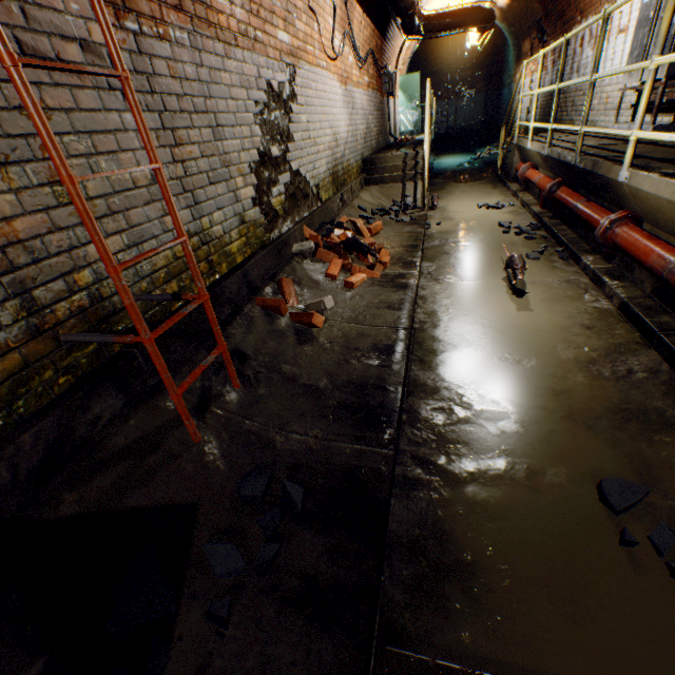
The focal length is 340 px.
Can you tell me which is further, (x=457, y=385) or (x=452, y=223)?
(x=452, y=223)

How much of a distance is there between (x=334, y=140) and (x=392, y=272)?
3129 mm

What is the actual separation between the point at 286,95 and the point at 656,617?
188 inches

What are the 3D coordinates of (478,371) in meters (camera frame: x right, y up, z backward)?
(1.00, -0.24, -2.40)

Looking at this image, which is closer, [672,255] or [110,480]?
[110,480]

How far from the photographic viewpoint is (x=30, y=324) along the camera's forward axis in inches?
56.6

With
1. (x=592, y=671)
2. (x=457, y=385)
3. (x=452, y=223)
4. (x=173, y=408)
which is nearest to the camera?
(x=592, y=671)

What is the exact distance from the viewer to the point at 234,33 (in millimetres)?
2771

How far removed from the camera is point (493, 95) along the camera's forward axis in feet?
58.5

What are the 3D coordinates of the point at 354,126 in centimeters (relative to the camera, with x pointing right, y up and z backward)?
(35, 431, -687)

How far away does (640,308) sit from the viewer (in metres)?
2.58

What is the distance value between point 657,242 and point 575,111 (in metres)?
7.23

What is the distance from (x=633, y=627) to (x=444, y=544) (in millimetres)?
637

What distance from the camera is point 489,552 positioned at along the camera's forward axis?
1412mm

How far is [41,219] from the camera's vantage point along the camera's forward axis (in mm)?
1469

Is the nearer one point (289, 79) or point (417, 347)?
point (417, 347)

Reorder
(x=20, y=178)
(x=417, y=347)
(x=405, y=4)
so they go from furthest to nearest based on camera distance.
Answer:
1. (x=405, y=4)
2. (x=417, y=347)
3. (x=20, y=178)

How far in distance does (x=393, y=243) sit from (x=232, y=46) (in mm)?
2794

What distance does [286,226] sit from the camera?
3.86 m

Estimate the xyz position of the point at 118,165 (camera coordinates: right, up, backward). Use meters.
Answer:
(-1.18, 0.93, -1.82)

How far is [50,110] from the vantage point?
1.49 m

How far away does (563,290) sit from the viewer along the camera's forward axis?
3.24 metres

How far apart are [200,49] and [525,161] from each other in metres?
7.00
